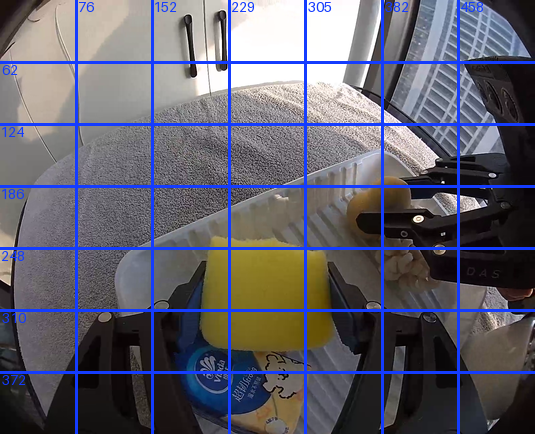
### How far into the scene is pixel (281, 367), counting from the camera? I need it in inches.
3.4 in

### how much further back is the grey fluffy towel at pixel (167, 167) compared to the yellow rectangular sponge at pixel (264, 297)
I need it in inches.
4.3 in

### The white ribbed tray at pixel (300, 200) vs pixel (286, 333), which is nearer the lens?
pixel (286, 333)

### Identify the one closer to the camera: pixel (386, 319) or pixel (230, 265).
pixel (386, 319)

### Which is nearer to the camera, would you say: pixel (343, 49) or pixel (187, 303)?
pixel (187, 303)

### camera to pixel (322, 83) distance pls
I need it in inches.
13.9 in

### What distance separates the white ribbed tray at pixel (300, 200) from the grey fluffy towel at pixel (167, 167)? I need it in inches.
5.7 in

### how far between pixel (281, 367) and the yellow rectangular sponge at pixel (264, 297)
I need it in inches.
1.8 in

